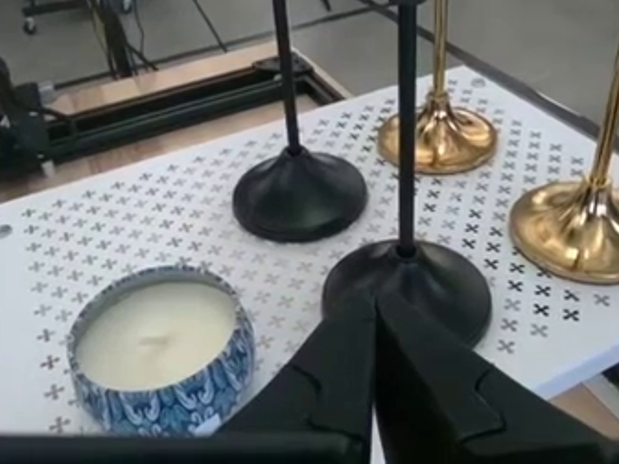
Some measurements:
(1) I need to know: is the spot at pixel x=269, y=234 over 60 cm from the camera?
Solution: No
